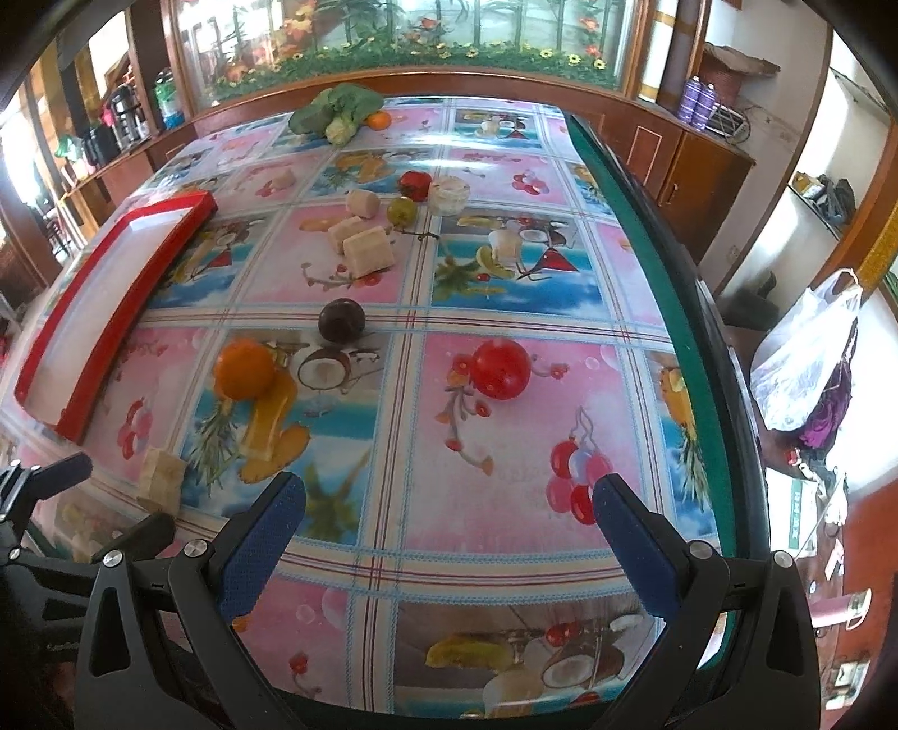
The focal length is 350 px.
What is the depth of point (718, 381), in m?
0.186
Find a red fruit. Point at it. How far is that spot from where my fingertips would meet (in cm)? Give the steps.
Where the fingertips would meet: at (449, 469), depth ≈ 12.9 cm
Red fruit: at (500, 368), depth ≈ 16.9 cm
Ahead = object depth − fingertip depth = 16.9 − 12.9 = 4.0 cm
Right of the fingertips ≈ 2.6 cm
Down from the fingertips ≈ -3.9 cm
Distance = √(ahead² + right² + down²) = √(4.0² + 2.6² + (-3.9)²) = 6.2 cm
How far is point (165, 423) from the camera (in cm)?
16.8
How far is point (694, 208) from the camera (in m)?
1.035
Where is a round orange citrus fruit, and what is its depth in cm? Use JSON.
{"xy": [244, 368], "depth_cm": 16.5}
